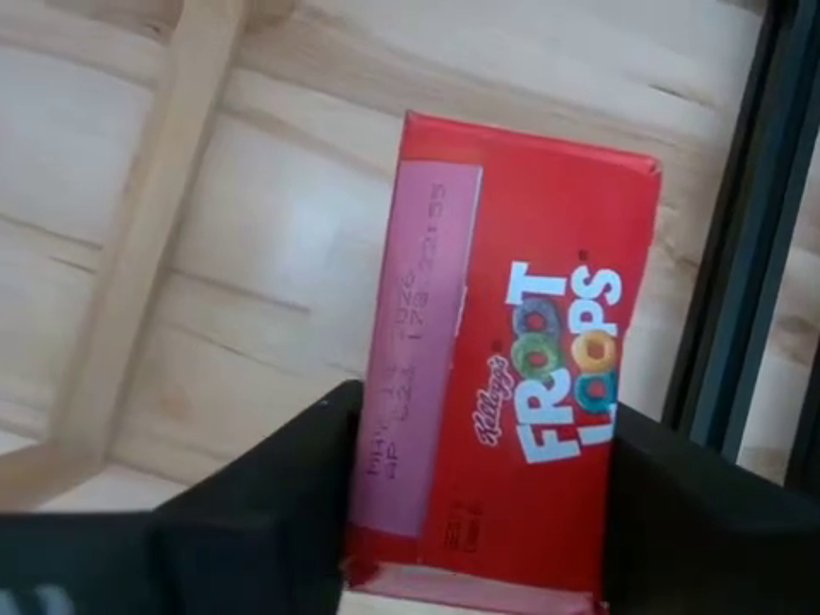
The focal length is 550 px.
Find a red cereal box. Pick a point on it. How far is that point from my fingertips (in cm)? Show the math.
Where the fingertips would meet: at (460, 402), depth ~ 10.9 cm
Red cereal box: at (525, 210), depth ~ 8.1 cm
Ahead = object depth - fingertip depth = 8.1 - 10.9 = -2.8 cm
Right of the fingertips ~ 0.7 cm
Down from the fingertips ~ -3.3 cm
Total distance = sqrt(ahead**2 + right**2 + down**2) = sqrt((-2.8)**2 + 0.7**2 + (-3.3)**2) = 4.4 cm
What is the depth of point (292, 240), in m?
0.21
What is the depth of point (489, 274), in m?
0.08
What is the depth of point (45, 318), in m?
0.20
